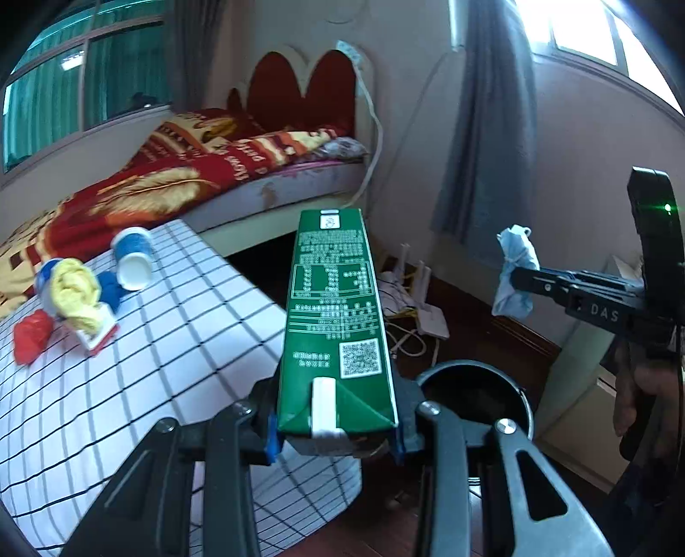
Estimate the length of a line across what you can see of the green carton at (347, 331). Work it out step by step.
True size ≈ 3.7 cm
Endpoints: (285, 333), (383, 330)
Size in the image = √((383 - 285)² + (333 - 330)²) = 98 px
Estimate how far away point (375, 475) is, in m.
0.474
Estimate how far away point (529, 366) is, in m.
0.684
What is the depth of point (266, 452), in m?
0.061
